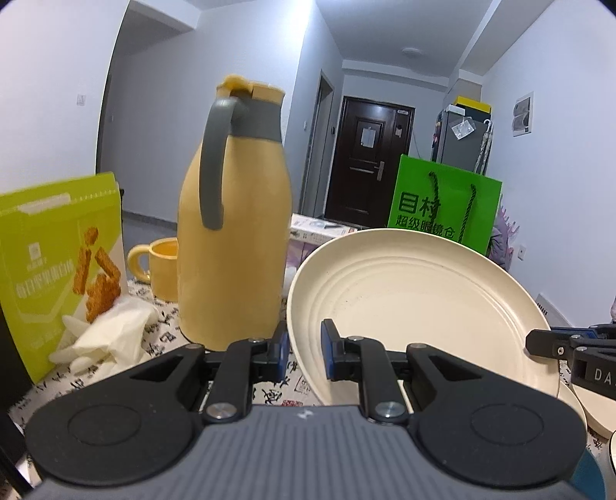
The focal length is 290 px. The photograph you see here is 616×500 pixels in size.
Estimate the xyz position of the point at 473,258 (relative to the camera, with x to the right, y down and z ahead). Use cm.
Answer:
(14.5, 0.2, 22.1)

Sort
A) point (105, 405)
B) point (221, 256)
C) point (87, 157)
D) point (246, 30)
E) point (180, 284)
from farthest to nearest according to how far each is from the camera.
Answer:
point (246, 30), point (87, 157), point (180, 284), point (221, 256), point (105, 405)

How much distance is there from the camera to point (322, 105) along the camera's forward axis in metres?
3.761

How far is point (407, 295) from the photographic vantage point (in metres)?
0.207

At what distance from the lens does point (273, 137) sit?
0.985ft

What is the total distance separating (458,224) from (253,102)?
0.345 m

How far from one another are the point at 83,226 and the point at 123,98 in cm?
401.7

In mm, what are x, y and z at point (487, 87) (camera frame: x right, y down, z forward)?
(2171, -2031, 2505)

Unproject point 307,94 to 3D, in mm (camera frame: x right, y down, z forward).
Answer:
(4, -1777, 2814)

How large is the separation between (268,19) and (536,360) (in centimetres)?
331.4

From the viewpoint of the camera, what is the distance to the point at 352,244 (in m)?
0.225

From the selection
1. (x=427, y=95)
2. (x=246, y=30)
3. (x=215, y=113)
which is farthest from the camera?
(x=427, y=95)

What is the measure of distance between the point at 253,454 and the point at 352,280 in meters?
0.172

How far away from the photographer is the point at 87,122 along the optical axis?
1726mm

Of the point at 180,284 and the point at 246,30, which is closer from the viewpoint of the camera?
the point at 180,284

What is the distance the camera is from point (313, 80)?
113.15 inches

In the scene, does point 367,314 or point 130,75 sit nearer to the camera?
point 367,314

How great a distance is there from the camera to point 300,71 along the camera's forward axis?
2.442m

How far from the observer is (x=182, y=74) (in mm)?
2597

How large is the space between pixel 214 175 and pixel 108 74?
4649 millimetres

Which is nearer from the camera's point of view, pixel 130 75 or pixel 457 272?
pixel 457 272

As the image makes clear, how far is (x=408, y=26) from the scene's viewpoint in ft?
7.673

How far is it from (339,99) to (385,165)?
1.364 m
